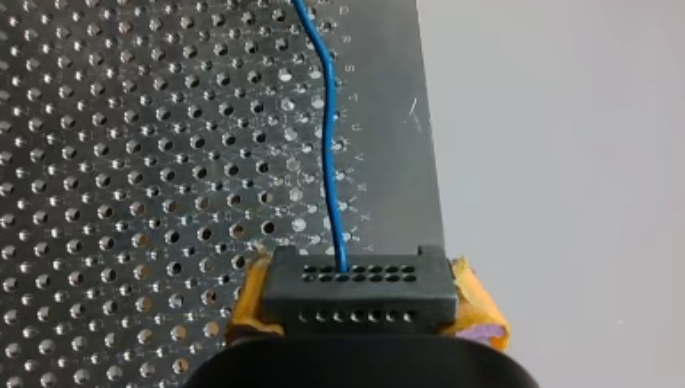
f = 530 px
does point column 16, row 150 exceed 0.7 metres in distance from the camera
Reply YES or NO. NO
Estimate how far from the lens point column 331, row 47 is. 0.358 metres
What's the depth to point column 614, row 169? 0.359 metres
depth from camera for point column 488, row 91 0.362 metres
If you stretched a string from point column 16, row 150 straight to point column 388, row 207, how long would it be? 0.239 metres
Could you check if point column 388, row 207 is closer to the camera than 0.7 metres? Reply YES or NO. YES
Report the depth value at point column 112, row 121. 0.348 metres
